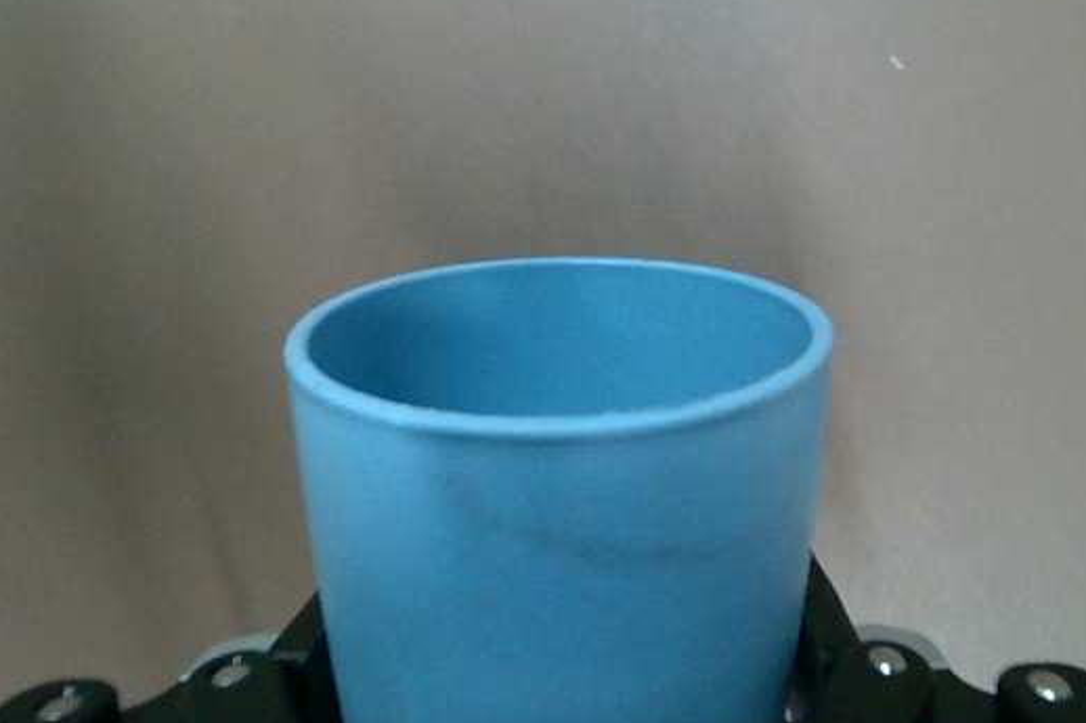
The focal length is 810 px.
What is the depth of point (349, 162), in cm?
24.5
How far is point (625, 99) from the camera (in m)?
0.237
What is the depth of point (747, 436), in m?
0.095
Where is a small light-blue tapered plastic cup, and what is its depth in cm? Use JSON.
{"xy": [562, 451], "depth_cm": 8.5}
